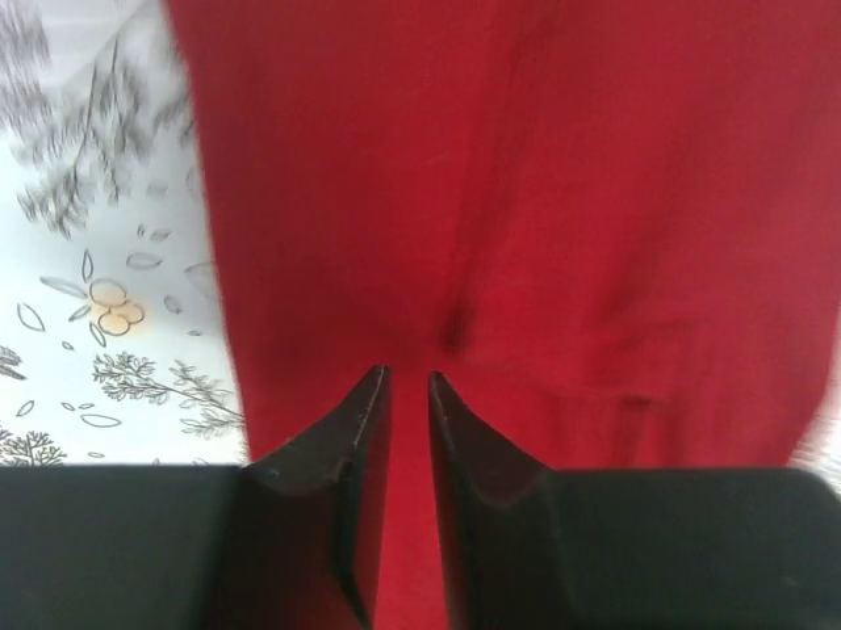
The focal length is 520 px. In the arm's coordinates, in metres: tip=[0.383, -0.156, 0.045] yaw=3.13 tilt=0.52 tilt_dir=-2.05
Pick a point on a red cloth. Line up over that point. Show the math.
Red cloth: at (568, 206)
Spot straight below the gripper: (387, 344)
Gap right in the picture ≈ 0.055 m
Gap up in the picture ≈ 0.045 m
Picture right, in the arm's axes = (cos(yaw), sin(yaw)) = (cos(3.13), sin(3.13)) = (-1.000, 0.012)
Picture up, in the arm's axes = (-sin(yaw), cos(yaw)) = (-0.012, -1.000)
Move = gap right × picture right + gap up × picture up = 0.055 × (-1.000, 0.012) + 0.045 × (-0.012, -1.000) = (-0.056, -0.044) m
Target = tip + move = (0.383, -0.156) + (-0.056, -0.044) = (0.327, -0.200) m
Distance to move = √((-0.056)² + (-0.044)²) = 0.071 m
Lined up before the move (within 0.02 m)? 0.071 ≥ 0.02, so no
